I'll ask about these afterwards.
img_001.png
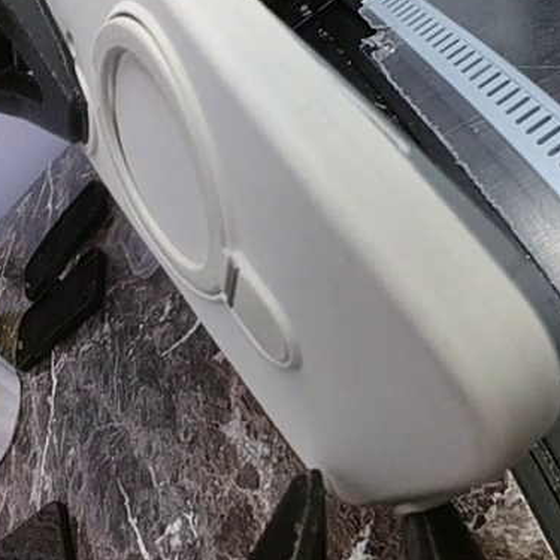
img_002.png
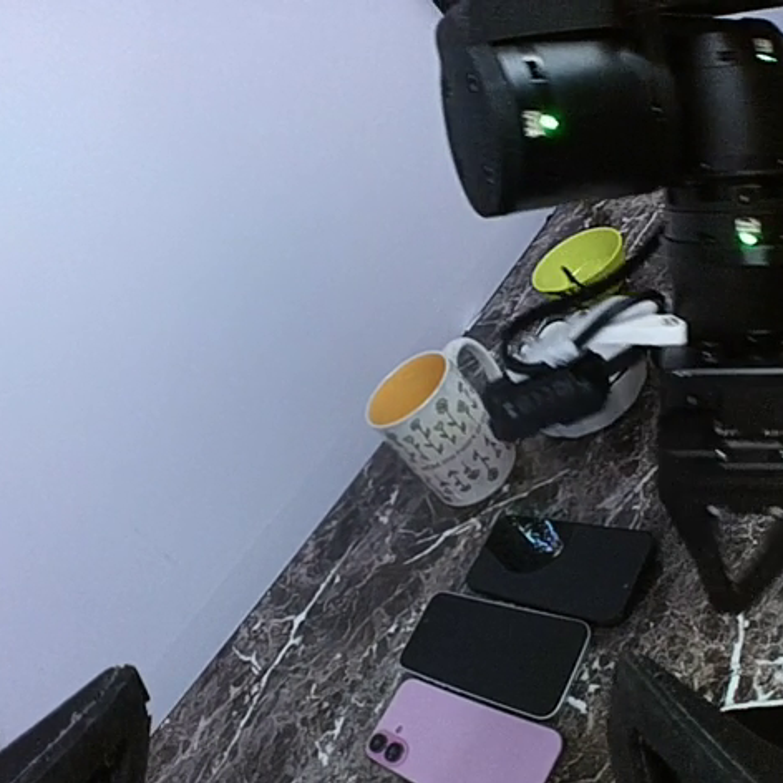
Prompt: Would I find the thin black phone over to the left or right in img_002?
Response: Right.

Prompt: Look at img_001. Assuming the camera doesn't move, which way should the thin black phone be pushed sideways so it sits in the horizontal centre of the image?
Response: Right.

